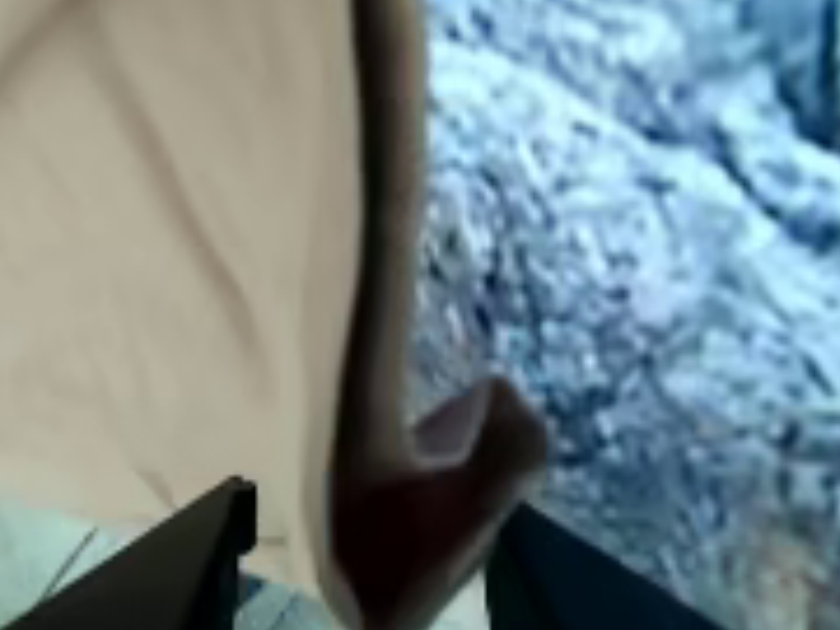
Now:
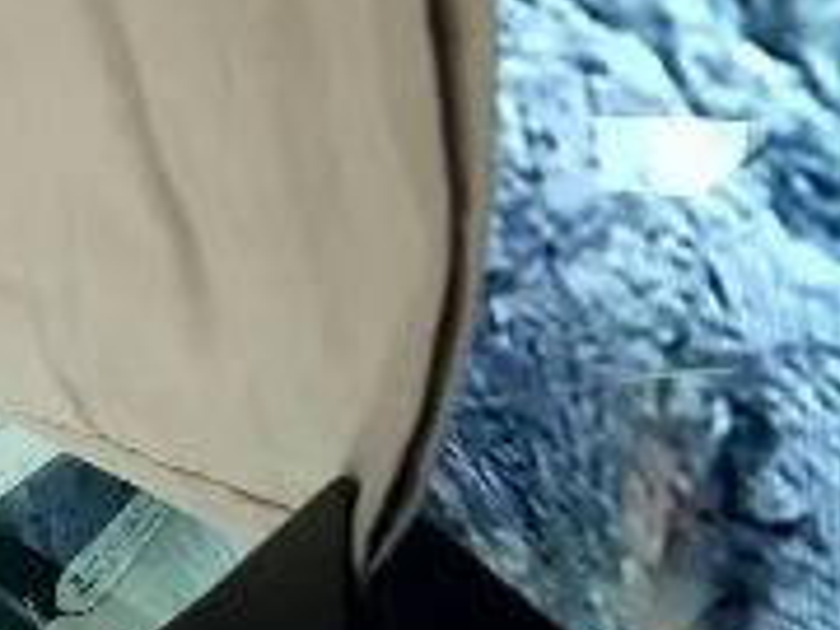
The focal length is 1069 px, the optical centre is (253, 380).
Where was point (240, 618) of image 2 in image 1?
on the gripper
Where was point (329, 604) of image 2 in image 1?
on the gripper
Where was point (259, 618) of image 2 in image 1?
on the gripper
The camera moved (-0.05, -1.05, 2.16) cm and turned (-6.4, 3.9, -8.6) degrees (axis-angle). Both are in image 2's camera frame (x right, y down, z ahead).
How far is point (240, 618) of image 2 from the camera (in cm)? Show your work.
Match in image 1: it moves with the camera, so can't triangulate
Depth ≈ 11.8 cm
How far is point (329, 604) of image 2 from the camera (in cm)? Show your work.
Match in image 1: it moves with the camera, so can't triangulate
Depth ≈ 12.2 cm
